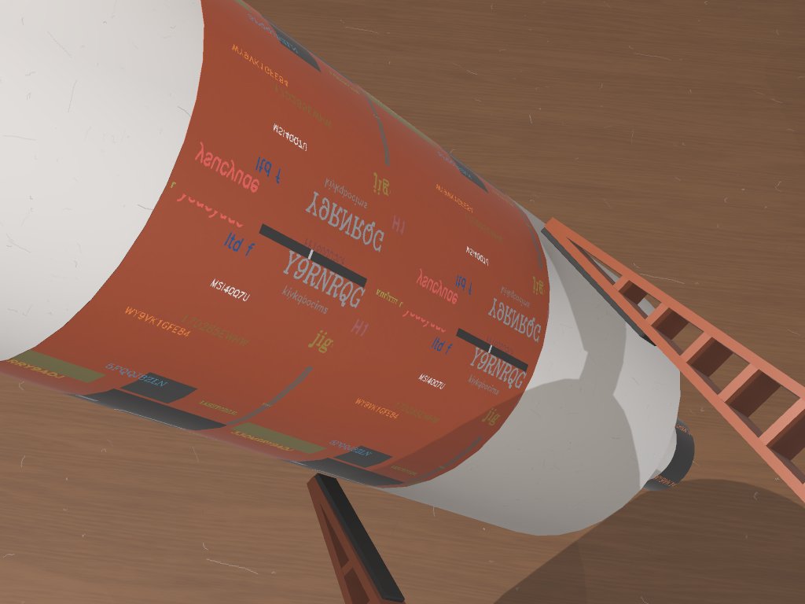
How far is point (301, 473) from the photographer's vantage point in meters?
0.50

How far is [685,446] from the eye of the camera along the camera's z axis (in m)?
0.38

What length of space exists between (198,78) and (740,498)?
1.310 ft

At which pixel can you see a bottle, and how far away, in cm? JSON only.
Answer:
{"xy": [304, 273], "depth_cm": 19.7}

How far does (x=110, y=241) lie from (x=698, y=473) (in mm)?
398

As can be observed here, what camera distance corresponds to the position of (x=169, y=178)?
0.563ft

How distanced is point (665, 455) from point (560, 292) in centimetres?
13.2

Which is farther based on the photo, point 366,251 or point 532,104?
point 532,104

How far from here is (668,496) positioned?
0.50 metres

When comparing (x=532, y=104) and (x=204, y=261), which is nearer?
(x=204, y=261)

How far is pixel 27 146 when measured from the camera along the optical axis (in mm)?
154

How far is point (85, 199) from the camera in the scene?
163 mm

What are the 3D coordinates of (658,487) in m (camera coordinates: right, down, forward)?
(0.094, 0.068, 0.388)

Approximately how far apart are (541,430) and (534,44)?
0.50 metres

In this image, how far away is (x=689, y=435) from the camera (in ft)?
1.28

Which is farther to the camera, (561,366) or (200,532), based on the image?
(200,532)

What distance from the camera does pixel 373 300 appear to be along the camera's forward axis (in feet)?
0.69

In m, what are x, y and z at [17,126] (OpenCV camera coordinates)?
(-0.056, -0.025, 0.152)
